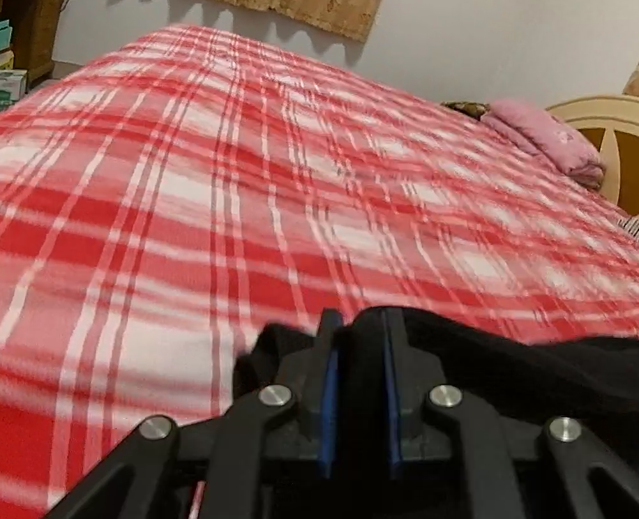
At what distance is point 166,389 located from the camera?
0.157 metres

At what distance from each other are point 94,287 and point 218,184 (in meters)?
0.167

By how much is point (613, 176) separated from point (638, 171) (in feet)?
0.453

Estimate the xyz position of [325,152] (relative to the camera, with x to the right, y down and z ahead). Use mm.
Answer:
(7, -140, 503)

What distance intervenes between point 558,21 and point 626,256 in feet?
6.175

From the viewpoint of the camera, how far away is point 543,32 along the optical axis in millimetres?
1864

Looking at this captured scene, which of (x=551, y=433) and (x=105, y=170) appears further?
(x=105, y=170)

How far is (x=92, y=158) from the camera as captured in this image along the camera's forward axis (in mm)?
266

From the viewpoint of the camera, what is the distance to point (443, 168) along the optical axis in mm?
682

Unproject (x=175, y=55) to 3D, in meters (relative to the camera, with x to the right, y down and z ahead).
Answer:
(-0.287, -0.379, 0.643)

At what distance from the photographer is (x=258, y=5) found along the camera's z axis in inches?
68.89

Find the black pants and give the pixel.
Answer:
(583, 370)

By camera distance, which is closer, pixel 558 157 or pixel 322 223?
pixel 322 223

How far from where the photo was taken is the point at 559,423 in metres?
0.065

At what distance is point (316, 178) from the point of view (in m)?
0.428

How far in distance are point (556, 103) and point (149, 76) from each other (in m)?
2.141

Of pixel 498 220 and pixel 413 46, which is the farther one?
pixel 413 46

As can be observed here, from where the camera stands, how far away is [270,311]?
229 mm
